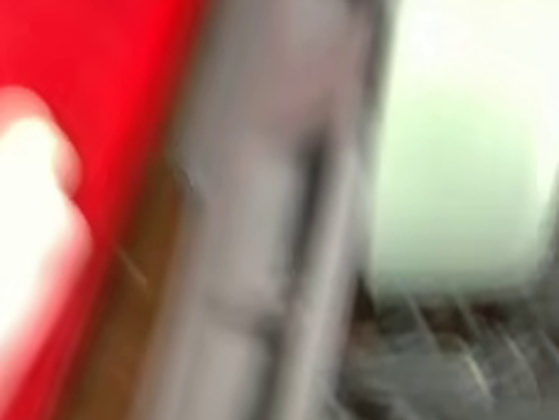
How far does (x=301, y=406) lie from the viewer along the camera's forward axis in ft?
0.56

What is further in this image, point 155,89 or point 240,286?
point 155,89

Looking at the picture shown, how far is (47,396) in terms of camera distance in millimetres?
229

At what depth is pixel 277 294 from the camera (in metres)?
0.21

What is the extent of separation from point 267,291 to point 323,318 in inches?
1.36

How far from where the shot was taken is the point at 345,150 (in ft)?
0.64

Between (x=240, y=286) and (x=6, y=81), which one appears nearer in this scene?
(x=240, y=286)

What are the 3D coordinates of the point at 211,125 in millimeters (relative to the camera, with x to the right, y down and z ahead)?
(-22, -26, 254)

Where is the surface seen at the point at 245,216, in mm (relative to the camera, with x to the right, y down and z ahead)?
(-9, 2, 223)

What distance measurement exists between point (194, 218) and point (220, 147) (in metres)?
0.02

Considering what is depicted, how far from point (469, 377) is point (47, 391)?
165 mm

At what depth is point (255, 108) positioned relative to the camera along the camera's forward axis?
0.23 metres

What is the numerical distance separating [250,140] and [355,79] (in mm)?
45

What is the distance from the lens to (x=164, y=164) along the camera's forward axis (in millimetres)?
267

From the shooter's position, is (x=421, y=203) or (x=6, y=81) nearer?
(x=421, y=203)

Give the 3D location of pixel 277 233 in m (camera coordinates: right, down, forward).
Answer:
(-0.001, 0.007, 0.217)

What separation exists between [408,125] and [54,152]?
113mm

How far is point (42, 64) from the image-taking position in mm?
255

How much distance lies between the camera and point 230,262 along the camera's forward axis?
0.22 metres

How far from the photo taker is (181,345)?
221 mm

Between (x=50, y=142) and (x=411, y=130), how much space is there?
0.11 metres
